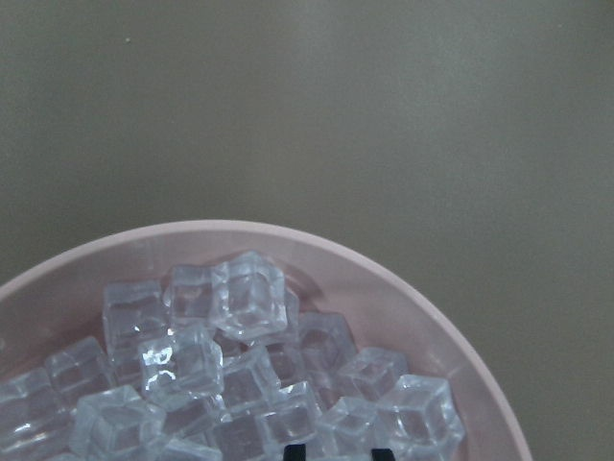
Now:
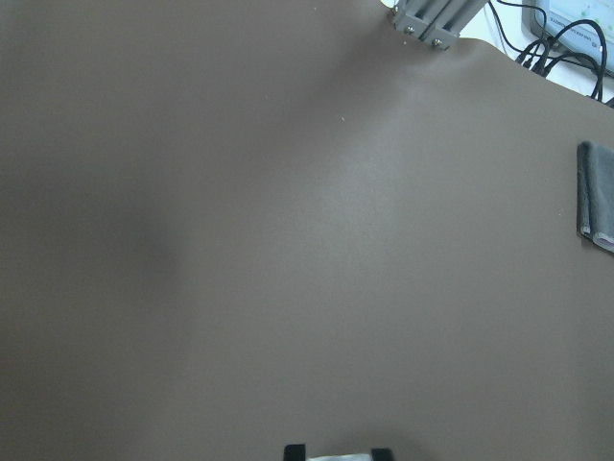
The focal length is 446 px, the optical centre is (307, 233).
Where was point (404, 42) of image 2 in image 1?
out of view
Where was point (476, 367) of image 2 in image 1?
out of view
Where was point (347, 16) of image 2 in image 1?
out of view
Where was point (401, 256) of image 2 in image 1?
out of view
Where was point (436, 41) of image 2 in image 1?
out of view
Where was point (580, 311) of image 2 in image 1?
out of view
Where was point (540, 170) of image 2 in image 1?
out of view
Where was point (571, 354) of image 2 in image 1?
out of view
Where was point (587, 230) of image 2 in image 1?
out of view
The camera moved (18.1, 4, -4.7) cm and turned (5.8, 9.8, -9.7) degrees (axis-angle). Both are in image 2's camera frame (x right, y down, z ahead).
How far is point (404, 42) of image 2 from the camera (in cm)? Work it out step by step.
Match in image 1: out of view, so can't triangulate
Depth by eye ≈ 46.7 cm
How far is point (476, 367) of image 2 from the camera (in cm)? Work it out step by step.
Match in image 1: out of view, so can't triangulate
Depth by eye ≈ 37.8 cm
